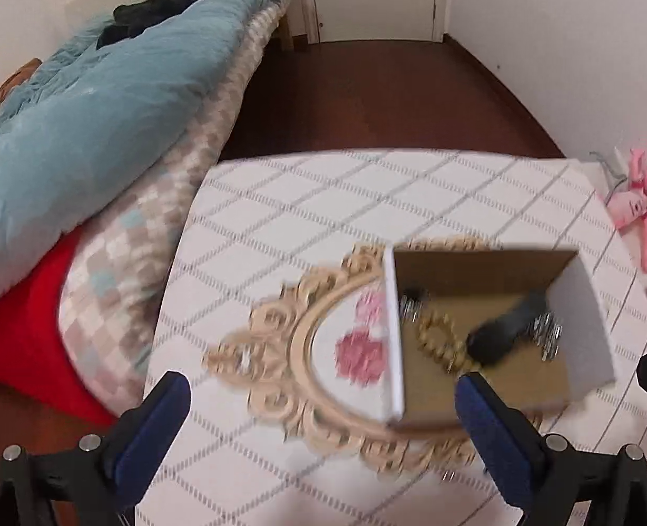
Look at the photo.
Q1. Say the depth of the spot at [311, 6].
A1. 158.1 centimeters

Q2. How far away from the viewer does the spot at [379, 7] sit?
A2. 159.0 centimeters

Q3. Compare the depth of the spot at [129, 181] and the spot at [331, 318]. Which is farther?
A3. the spot at [129, 181]

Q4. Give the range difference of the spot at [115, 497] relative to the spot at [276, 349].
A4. -21.8 centimeters

